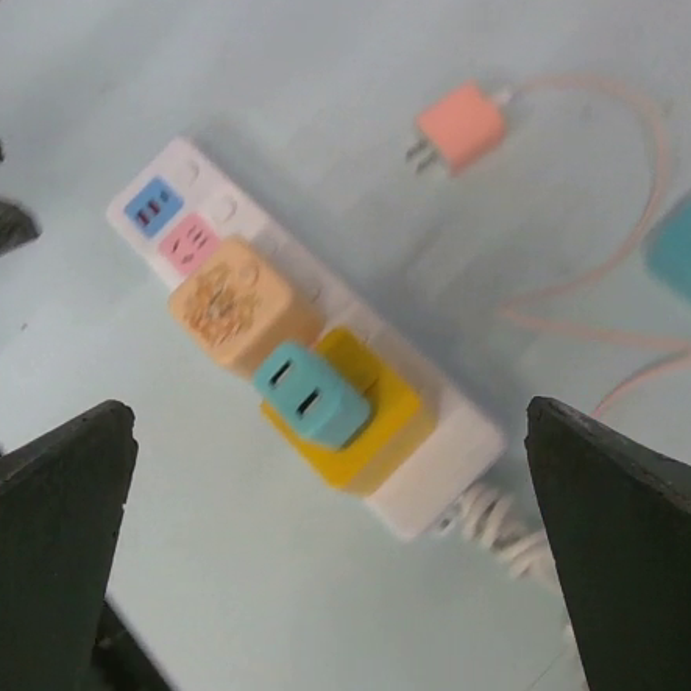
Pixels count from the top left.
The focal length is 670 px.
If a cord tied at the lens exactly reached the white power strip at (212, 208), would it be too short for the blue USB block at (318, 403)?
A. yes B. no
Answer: B.
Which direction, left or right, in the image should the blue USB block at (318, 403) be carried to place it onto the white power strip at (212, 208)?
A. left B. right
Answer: A.
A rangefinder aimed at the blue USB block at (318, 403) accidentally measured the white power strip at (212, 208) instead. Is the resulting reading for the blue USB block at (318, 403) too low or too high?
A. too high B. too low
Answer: A.
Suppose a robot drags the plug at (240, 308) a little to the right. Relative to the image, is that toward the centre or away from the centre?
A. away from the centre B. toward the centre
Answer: B.
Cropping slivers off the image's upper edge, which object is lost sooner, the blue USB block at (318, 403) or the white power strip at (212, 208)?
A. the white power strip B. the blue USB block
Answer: A.
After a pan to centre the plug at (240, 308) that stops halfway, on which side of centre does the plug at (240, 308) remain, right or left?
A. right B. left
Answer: B.
